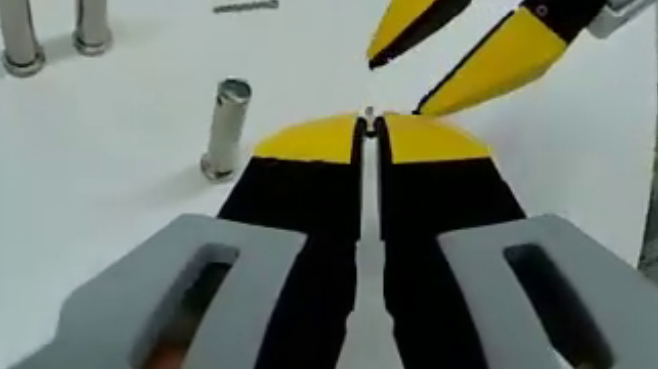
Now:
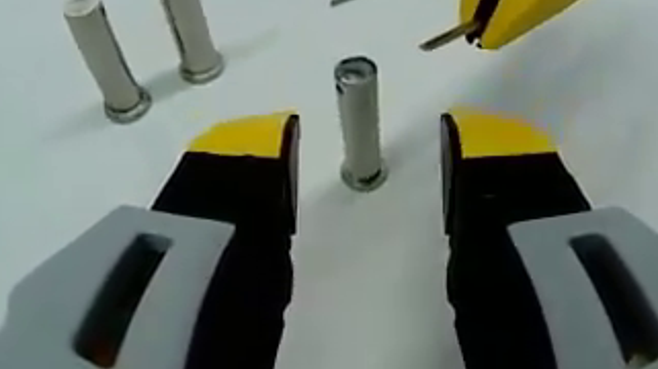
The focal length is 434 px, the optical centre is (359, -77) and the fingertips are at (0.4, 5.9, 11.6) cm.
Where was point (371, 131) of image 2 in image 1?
[234, 139]
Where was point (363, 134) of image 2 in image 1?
[227, 139]
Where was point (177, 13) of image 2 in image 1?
out of view
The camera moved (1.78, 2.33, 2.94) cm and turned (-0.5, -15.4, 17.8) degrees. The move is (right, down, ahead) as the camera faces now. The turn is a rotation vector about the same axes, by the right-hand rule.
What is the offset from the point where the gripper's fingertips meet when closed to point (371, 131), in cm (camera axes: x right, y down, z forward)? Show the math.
Same point in image 1: (234, 139)
Lens distortion: too large to triangulate
Depth by eye ≈ 13.8 cm
Right of the camera ≈ 0.4 cm
Down from the camera ≈ 7.2 cm
Offset = (right, down, depth) - fingertips = (0.4, 7.2, 13.8) - (0.4, 5.9, 11.6) = (0.0, 1.3, 2.2) cm
Between the fingers? no
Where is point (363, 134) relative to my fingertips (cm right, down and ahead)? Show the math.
Same point in image 1: (227, 139)
Lens distortion: too large to triangulate
Depth by eye ≈ 13.7 cm
Right of the camera ≈ 0.1 cm
Down from the camera ≈ 7.3 cm
Offset = (right, down, depth) - fingertips = (0.1, 7.3, 13.7) - (0.4, 5.9, 11.6) = (-0.3, 1.4, 2.1) cm
Between the fingers? no
